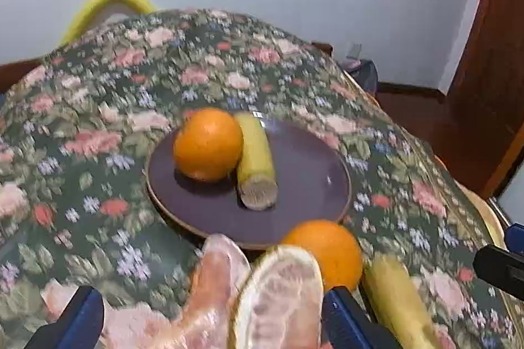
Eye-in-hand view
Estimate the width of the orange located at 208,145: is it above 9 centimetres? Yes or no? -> No.
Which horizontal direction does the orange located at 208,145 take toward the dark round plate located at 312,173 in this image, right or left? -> right
